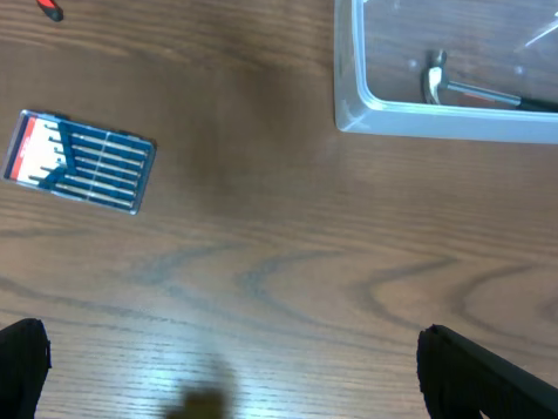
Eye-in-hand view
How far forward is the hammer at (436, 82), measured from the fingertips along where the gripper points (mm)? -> About 339 millimeters, forward only.
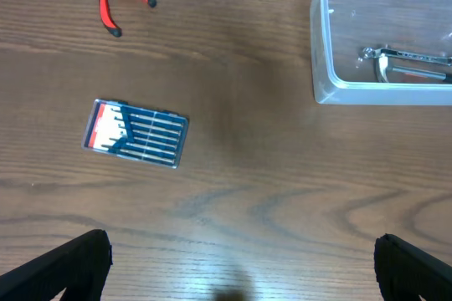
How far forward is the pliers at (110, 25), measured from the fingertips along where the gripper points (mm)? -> About 363 millimeters, forward only.
